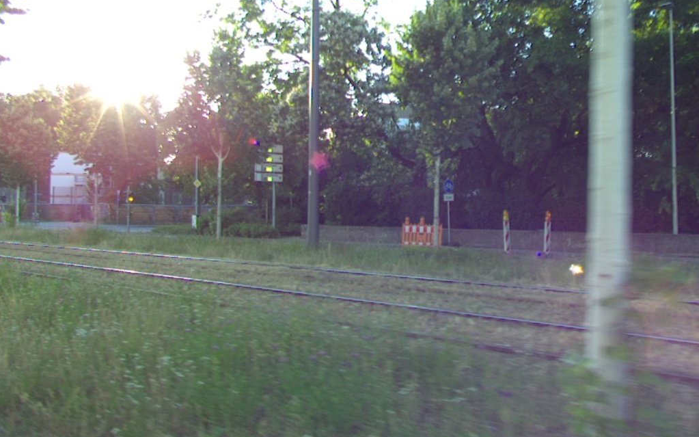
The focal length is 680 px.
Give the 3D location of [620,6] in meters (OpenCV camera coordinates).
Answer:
(1.06, -0.81, 2.58)

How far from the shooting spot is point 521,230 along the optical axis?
95.0ft

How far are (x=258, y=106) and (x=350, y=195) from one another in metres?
13.9

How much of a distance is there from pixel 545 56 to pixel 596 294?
16.8 meters

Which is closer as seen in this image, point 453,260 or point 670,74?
point 453,260

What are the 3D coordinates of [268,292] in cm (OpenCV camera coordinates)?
(-122, 109, 1051)

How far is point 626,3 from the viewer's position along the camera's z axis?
2.58 meters

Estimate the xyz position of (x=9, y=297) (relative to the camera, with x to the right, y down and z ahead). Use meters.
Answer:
(-4.53, 1.01, 9.48)

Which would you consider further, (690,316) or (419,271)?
(419,271)

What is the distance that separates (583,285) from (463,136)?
6.79 m

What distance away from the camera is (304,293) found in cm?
1072

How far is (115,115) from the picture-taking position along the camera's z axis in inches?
1249

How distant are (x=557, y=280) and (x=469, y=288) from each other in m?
2.24

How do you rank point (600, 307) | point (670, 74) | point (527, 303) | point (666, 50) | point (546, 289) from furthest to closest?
point (666, 50)
point (670, 74)
point (546, 289)
point (527, 303)
point (600, 307)

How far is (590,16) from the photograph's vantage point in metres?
2.64

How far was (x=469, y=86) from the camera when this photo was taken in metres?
16.9

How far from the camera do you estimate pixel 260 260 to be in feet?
58.0

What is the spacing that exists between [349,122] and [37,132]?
57.7 ft

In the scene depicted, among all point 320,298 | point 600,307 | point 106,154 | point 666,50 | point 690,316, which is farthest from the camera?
point 106,154

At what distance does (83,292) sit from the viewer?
8974mm

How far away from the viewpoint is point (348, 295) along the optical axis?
10.1 meters

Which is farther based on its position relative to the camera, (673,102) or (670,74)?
(673,102)

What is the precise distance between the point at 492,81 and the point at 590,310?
919 cm
